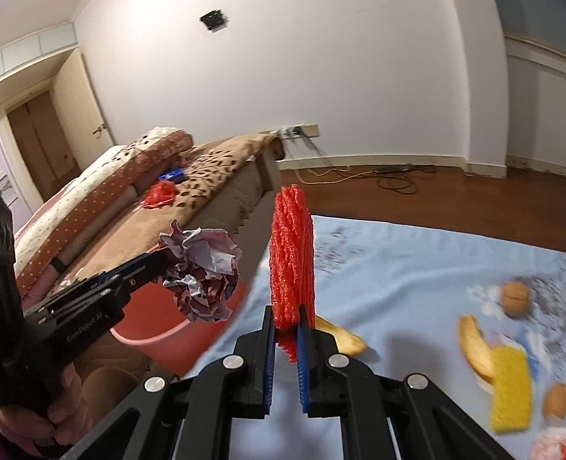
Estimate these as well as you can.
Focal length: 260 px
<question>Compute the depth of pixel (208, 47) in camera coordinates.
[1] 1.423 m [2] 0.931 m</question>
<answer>[1]</answer>
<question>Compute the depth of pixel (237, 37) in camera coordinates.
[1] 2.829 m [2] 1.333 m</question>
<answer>[2]</answer>
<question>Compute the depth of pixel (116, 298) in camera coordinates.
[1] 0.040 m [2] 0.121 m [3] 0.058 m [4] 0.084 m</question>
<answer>[2]</answer>
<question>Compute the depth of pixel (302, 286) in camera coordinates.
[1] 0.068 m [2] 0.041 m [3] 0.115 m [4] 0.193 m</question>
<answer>[3]</answer>
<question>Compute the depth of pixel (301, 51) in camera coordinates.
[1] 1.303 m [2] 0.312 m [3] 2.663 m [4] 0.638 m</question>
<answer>[1]</answer>
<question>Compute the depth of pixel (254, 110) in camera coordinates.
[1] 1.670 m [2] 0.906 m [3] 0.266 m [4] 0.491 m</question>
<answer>[1]</answer>
